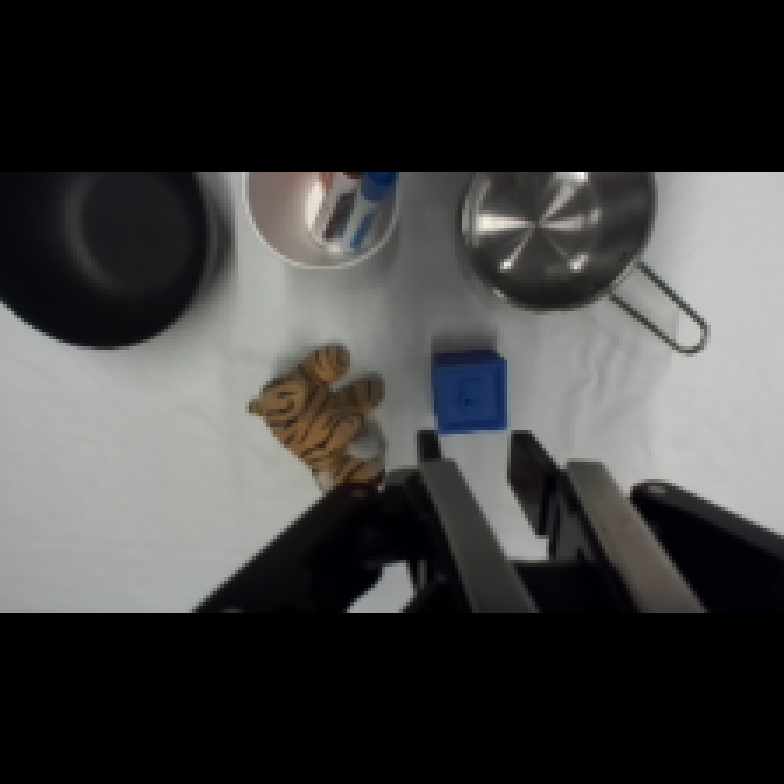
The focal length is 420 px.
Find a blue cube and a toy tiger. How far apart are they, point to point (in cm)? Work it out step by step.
Blue cube: pixel (470, 386), depth ≈ 33.1 cm
Toy tiger: pixel (323, 418), depth ≈ 33.5 cm
Gap in the image plane ≈ 11.8 cm
Depth gap = 33.5 − 33.1 = 0.4 cm
Distance = √(gap in the image plane² + depth gap²) = √(11.8² + 0.4²) = 11.8 cm
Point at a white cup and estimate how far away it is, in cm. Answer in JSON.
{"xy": [320, 215], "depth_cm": 31.4}
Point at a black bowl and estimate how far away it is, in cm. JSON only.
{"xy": [96, 253], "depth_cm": 36.4}
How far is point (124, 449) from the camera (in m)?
0.41
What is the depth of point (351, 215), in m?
0.29
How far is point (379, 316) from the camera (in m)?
0.37
